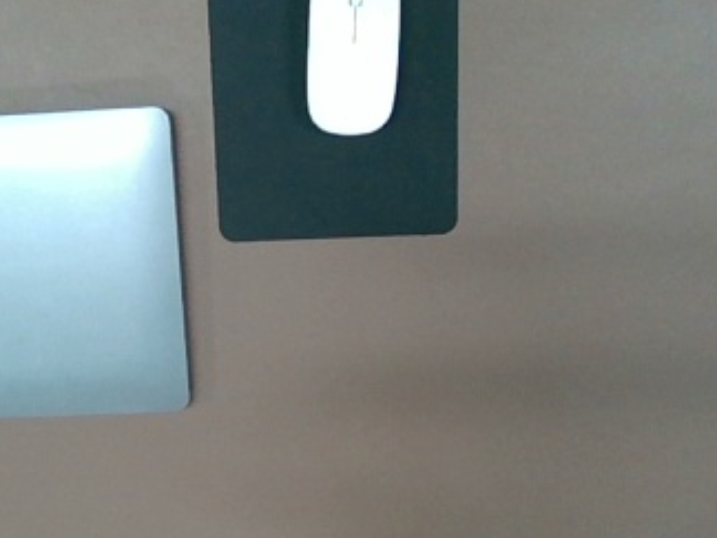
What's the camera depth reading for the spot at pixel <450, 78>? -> Around 59.3 cm.
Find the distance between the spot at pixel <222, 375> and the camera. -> Around 61.1 cm.
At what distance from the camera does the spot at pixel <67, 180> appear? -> Around 57.6 cm.
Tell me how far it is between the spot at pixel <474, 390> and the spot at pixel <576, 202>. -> Around 14.9 cm.
